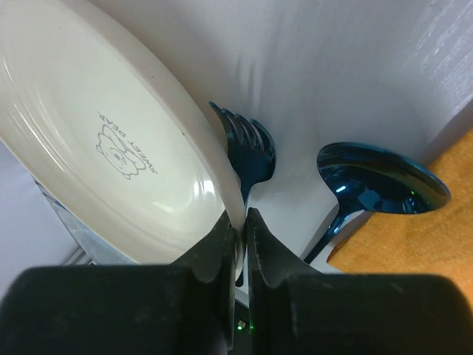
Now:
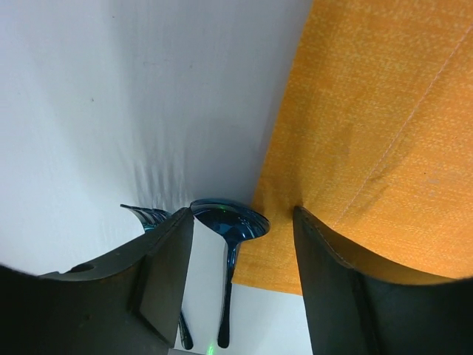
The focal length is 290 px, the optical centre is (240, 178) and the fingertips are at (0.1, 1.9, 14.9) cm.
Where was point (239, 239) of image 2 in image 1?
[364, 208]
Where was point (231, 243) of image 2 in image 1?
[347, 208]
